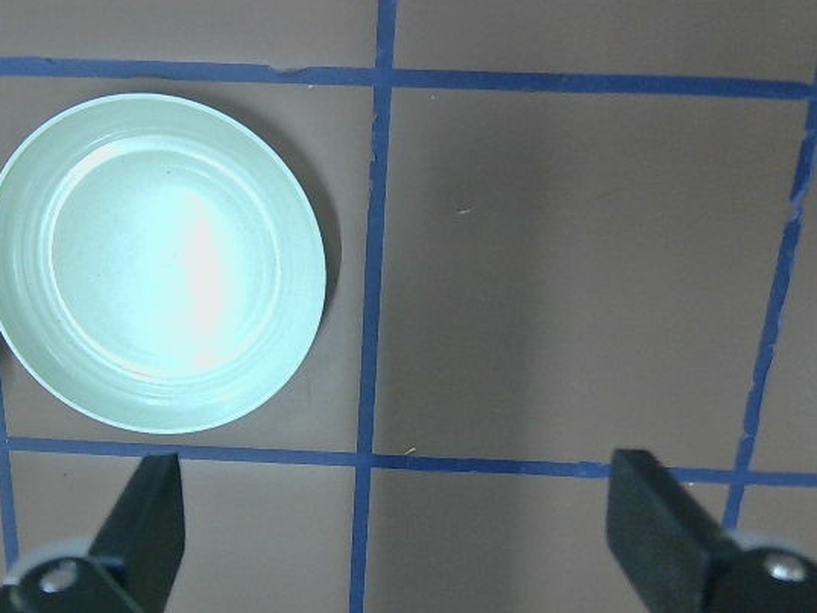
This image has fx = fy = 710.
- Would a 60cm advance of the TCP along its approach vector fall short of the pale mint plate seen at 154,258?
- no
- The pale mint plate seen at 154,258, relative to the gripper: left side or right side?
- left
